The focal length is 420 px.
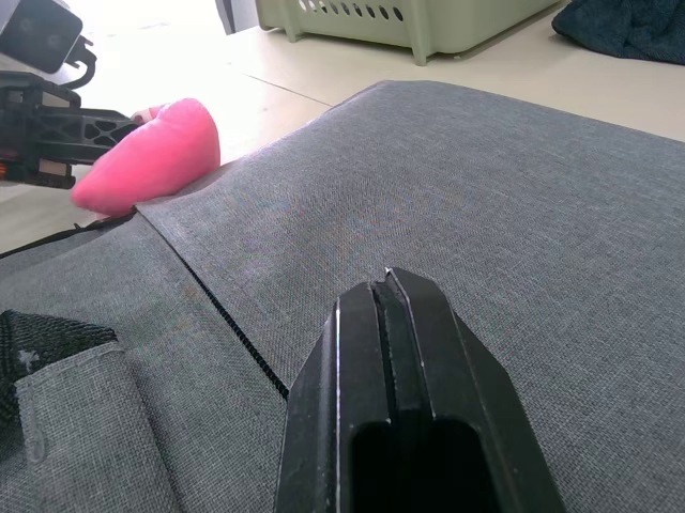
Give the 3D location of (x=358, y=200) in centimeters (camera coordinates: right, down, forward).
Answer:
(0.5, -2.0, 15.3)

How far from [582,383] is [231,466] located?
73 mm

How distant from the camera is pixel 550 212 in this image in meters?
0.134

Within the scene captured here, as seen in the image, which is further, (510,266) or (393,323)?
(510,266)

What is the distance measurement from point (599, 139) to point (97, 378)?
191 mm

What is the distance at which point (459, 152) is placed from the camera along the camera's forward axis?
17.3 cm

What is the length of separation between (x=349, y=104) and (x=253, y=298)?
0.151 metres

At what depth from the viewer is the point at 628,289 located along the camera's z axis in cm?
10.5

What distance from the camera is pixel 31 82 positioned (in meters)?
0.222

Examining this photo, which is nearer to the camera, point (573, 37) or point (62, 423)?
point (62, 423)

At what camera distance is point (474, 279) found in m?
0.114

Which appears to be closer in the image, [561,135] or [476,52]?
[561,135]

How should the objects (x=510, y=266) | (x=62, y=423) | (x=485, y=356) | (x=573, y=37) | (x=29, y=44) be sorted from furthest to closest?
(x=573, y=37), (x=29, y=44), (x=510, y=266), (x=62, y=423), (x=485, y=356)

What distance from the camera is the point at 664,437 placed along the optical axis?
77mm

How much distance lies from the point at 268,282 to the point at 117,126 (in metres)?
0.173

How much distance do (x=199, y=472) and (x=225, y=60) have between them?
532 mm

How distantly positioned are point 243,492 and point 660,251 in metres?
0.121

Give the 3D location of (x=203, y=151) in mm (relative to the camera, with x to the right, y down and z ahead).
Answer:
(-74, -55, 224)

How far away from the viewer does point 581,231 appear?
0.124 metres

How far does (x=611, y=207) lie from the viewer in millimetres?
133

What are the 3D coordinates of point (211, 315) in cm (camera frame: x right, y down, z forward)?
(-3.7, 1.7, 11.7)

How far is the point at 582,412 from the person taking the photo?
0.082 metres

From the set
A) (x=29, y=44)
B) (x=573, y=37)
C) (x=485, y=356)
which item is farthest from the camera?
(x=573, y=37)
